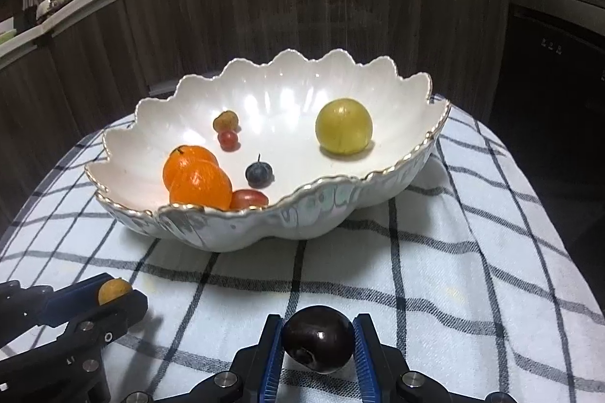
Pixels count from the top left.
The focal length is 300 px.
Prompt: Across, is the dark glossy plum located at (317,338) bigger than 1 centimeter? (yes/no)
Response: Yes.

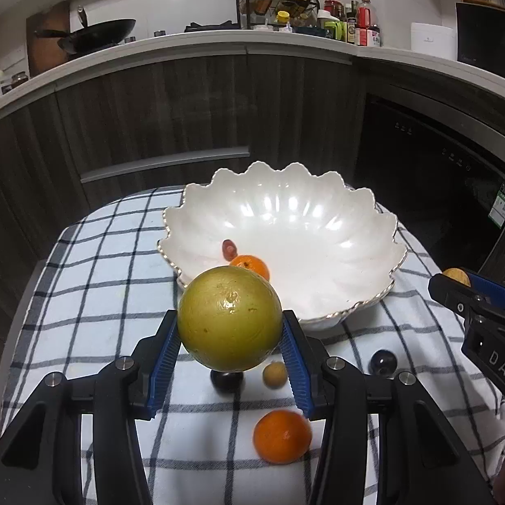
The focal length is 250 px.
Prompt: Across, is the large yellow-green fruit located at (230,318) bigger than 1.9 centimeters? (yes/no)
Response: Yes.

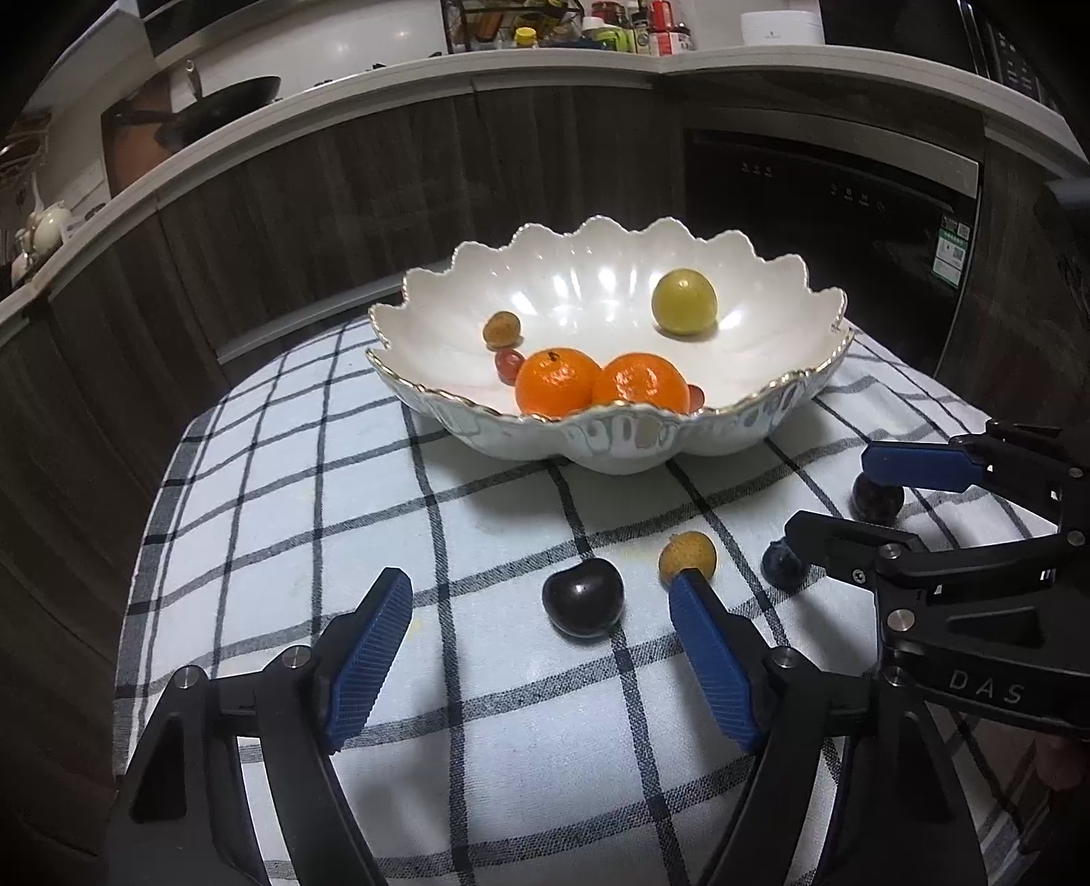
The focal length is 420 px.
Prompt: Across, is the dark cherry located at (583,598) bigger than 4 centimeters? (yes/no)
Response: No.

